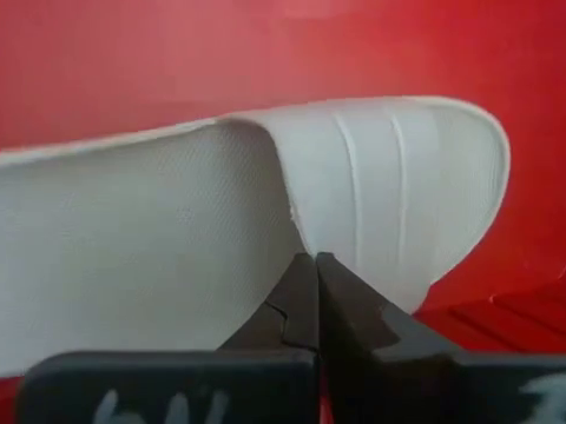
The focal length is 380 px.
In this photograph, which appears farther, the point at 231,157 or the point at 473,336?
the point at 473,336

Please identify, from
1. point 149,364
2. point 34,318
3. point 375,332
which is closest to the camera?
point 149,364

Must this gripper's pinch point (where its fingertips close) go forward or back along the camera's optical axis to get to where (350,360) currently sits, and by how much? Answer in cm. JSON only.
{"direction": "back", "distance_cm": 4.5}

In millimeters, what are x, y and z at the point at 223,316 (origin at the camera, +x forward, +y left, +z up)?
(163, 26, -45)

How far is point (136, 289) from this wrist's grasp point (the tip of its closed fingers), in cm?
8.4

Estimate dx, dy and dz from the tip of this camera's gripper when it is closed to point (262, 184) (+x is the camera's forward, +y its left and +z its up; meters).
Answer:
(0.050, 0.015, 0.029)

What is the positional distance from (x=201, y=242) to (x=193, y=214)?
0.012 metres

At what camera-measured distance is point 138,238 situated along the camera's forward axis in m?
0.155

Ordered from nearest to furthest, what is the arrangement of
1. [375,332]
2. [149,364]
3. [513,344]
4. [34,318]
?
[149,364]
[375,332]
[34,318]
[513,344]

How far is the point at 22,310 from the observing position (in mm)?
144

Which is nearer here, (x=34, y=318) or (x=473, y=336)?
(x=34, y=318)

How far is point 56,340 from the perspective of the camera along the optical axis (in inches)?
5.84

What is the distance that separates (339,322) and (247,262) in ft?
0.312

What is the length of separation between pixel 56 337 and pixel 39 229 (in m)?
0.044

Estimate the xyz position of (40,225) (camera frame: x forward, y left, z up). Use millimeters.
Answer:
(143, 94, -5)

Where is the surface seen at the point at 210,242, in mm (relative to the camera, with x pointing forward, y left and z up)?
(161, 31, -13)

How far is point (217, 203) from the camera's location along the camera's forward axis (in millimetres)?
159

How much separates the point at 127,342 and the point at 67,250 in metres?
0.045

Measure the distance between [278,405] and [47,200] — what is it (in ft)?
0.467

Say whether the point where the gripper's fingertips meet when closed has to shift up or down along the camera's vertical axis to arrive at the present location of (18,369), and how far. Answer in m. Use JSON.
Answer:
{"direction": "down", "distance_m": 0.044}

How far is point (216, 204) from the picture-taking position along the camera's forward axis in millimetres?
159

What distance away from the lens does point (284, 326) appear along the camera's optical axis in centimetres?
6.5

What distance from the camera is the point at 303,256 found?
103 mm

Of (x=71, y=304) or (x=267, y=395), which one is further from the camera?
(x=71, y=304)

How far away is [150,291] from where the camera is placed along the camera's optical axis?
0.159 m

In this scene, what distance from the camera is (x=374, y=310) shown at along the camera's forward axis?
72 millimetres
